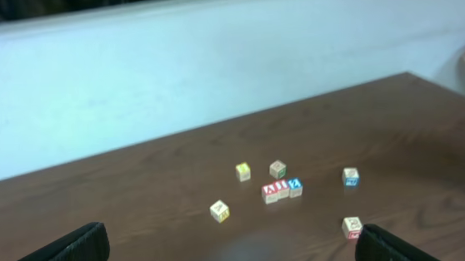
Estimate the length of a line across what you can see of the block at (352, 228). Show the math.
Real span ≈ 4.2 cm
Edges: (352, 217), (352, 238)
Apparent span = 238 − 217 = 21 px
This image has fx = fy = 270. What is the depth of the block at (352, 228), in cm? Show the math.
Depth = focal length × real span / apparent span = 270 × 4.2 / 21 = 54.0 cm
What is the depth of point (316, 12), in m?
0.861
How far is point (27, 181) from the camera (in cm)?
77.0
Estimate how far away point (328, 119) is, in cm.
87.7
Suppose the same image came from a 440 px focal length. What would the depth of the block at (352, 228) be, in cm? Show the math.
Depth = focal length × real span / apparent span = 440 × 4.2 / 21 = 88.0 cm
